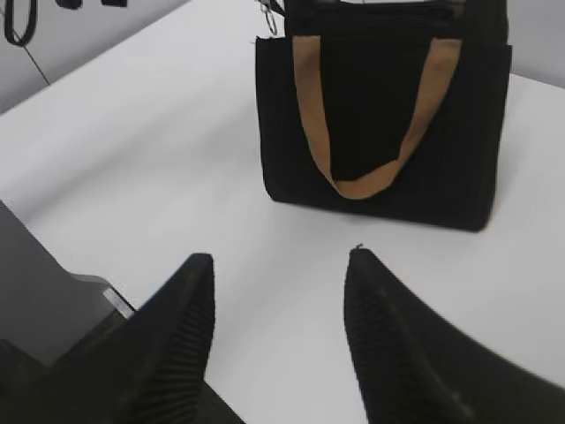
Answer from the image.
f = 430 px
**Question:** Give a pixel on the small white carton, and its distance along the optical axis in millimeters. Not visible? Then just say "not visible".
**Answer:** not visible

**Question:** Report the depth value at point (504, 100). Report lengths in millimeters. Digits only.
**Answer:** 344

**Question:** does the camera sit more than 200 millimeters from point (403, 150)
True or false?
**Answer:** True.

